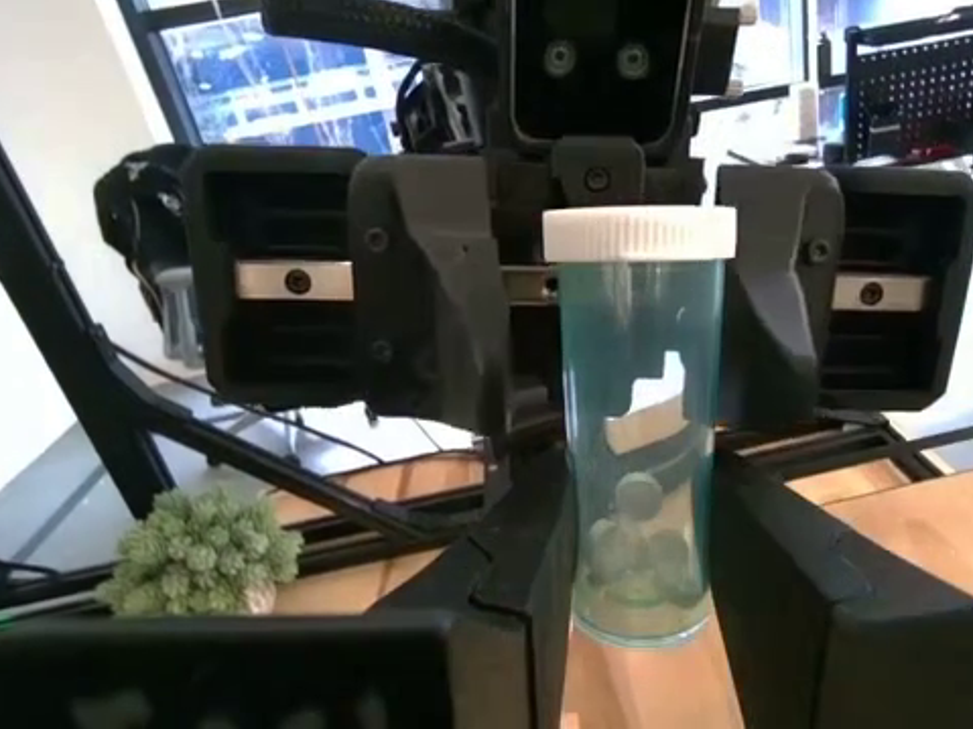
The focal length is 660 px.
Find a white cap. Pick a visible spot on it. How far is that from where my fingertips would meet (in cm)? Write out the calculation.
Where the fingertips would meet: at (643, 475), depth ≈ 10.9 cm
White cap: at (598, 232), depth ≈ 8.4 cm
Forward = object depth - fingertip depth = 8.4 - 10.9 = -2.5 cm
Right of the fingertips ≈ -0.8 cm
Down from the fingertips ≈ -3.5 cm
Distance = √(forward² + right² + down²) = √((-2.5)² + (-0.8)² + (-3.5)²) = 4.4 cm
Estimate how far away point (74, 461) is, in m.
2.797
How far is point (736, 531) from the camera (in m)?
0.084
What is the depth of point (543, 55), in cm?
15.8
